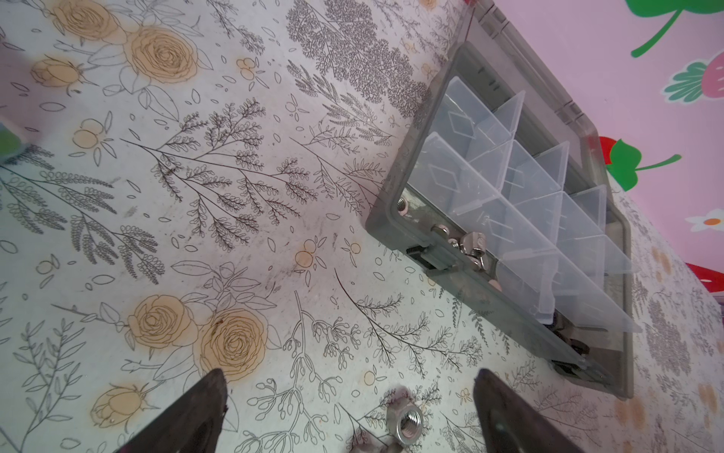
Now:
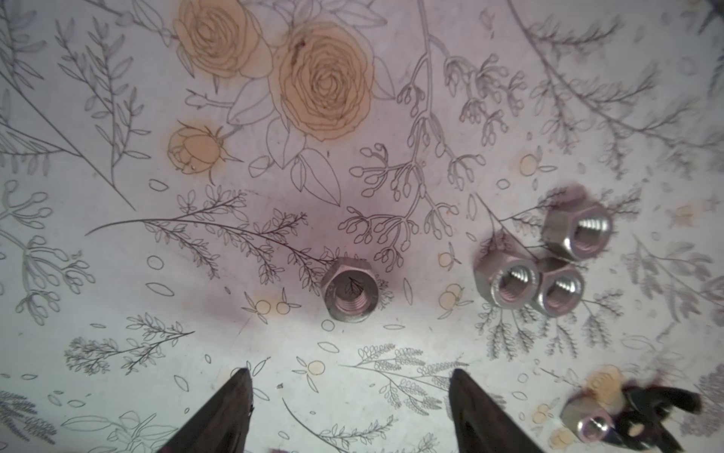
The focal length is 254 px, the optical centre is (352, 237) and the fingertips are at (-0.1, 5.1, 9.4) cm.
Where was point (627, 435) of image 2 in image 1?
out of view
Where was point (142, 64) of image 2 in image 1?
[93, 345]
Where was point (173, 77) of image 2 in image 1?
[116, 352]
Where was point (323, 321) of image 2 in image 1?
out of view
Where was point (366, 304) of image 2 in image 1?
out of view
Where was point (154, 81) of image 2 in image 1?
[99, 356]
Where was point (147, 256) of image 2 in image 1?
out of view
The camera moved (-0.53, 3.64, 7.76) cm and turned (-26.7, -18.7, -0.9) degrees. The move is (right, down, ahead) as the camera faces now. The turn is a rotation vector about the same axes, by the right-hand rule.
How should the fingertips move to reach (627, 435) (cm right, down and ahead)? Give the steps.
Same point in image 1: out of view, so can't triangulate
Depth by eye: about 15.2 cm
Right of the camera: about 16.6 cm
Down from the camera: about 11.1 cm
Offset = (right, down, depth) - fingertips = (16.6, 11.1, 15.2) - (-0.1, 5.1, 9.4) = (16.7, 6.0, 5.8) cm
If I closed now, would that point be between the fingertips? no
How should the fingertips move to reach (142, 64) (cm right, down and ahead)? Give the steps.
Same point in image 1: (93, 345)
Lens distortion: small, but non-square pixels can throw off triangulation
Depth by eye: about 9.2 cm
Right of the camera: about -7.5 cm
Down from the camera: about -5.8 cm
Offset = (right, down, depth) - fingertips = (-7.5, -5.8, 9.2) - (-0.1, 5.1, 9.4) = (-7.4, -10.9, -0.2) cm
If I closed now, would that point be between the fingertips? no
